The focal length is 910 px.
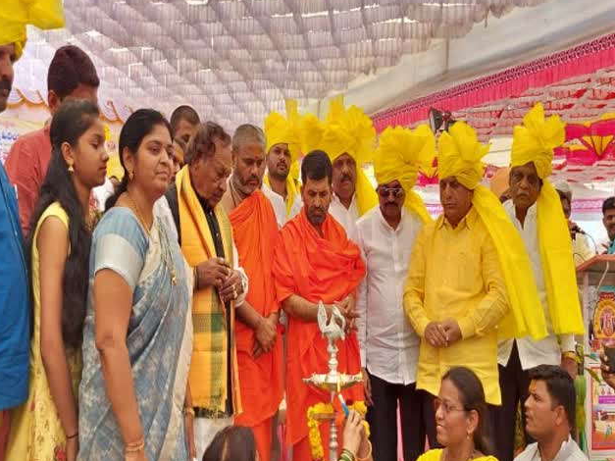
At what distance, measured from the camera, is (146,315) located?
8.39ft

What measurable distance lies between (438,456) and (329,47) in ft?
21.9

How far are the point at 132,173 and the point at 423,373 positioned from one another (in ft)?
7.25

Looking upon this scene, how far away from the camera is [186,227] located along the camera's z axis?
3536mm

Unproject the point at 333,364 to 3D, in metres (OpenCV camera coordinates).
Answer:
(0.08, 0.41, 2.80)

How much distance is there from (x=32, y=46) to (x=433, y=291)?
21.8ft

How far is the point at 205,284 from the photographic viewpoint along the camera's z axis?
344cm

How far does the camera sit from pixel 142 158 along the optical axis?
106 inches

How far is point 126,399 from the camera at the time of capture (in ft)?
8.01

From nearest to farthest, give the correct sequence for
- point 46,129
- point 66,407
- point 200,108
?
point 66,407, point 46,129, point 200,108

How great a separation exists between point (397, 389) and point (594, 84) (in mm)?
5771

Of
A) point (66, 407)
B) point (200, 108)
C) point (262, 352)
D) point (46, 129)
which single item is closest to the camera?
point (66, 407)

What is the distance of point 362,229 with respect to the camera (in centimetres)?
471

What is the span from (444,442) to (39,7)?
2.07 metres

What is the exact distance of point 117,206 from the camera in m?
2.61

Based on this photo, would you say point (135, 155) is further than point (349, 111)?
No

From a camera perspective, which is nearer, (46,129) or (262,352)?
(46,129)

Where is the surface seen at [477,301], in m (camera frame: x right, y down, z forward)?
(0.83, 0.35, 4.45)

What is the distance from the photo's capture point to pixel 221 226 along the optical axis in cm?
368

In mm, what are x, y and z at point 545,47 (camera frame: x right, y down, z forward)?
(2007, -1540, 7642)

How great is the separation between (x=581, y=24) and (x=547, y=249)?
3.07m

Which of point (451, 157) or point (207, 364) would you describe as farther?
point (451, 157)

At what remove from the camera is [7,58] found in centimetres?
245
